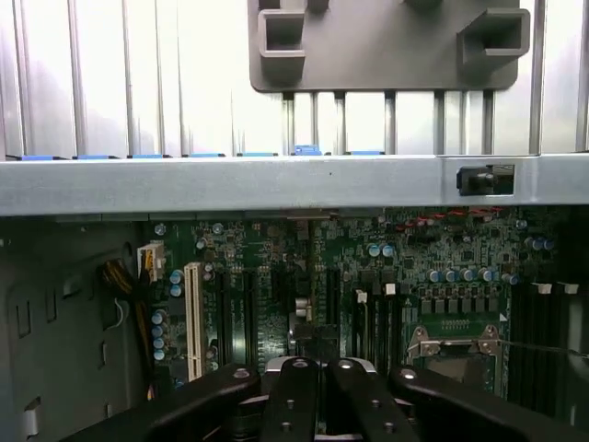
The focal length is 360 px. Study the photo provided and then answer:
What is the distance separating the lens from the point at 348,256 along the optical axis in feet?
0.89

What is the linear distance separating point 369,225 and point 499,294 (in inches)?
4.55

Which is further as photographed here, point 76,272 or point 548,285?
point 548,285

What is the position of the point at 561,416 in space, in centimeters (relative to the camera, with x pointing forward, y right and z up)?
(28.6, 21.4, -15.2)

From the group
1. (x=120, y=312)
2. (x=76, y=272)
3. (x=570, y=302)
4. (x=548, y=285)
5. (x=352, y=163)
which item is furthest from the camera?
(x=570, y=302)

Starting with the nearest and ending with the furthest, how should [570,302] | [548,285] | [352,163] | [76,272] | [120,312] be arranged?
1. [352,163]
2. [76,272]
3. [120,312]
4. [548,285]
5. [570,302]

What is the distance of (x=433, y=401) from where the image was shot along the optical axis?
9.2cm

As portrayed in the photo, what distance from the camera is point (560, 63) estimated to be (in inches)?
11.29

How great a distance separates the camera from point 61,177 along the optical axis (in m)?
0.11

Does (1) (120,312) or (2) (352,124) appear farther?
(2) (352,124)

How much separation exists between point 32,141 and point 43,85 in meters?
0.04

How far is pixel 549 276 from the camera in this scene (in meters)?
0.28

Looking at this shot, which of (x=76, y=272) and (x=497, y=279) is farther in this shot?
(x=497, y=279)

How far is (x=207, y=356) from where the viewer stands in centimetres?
26.6

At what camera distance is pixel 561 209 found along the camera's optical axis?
27.5 centimetres

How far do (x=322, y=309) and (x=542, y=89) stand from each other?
0.25 meters

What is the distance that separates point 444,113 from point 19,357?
1.006 ft

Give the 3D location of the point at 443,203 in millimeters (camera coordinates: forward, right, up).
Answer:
(119, 49, 7)

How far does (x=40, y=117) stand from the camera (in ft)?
0.89

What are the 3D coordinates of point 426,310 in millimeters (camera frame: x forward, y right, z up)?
(269, 99, -64)

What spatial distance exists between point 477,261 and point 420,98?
13.4cm

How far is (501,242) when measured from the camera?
0.900 feet

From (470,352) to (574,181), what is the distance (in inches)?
7.81
